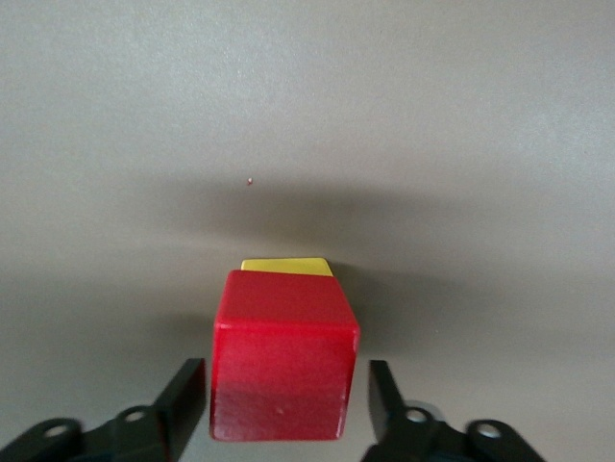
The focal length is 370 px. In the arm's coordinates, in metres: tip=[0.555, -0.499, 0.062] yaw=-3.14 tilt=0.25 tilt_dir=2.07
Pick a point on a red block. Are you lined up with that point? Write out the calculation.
Red block: pixel (283, 356)
Spot straight below the gripper: (287, 376)
Gap right in the image ≈ -0.001 m
Gap up in the image ≈ 0.026 m
Image right, in the arm's axes = (cos(yaw), sin(yaw)) = (cos(-3.14), sin(-3.14)) = (-1.000, -0.002)
Image up, in the arm's axes = (-sin(yaw), cos(yaw)) = (0.002, -1.000)
Move = gap right · image right + gap up · image up = -0.001 · (-1.000, -0.002) + 0.026 · (0.002, -1.000) = (0.001, -0.026) m
Goal = tip + move = (0.555, -0.499) + (0.001, -0.026) = (0.556, -0.525) m
Length of the move = √(0.001² + (-0.026)²) = 0.026 m
Lined up (within 0.02 m)? 0.026 ≥ 0.02, so no
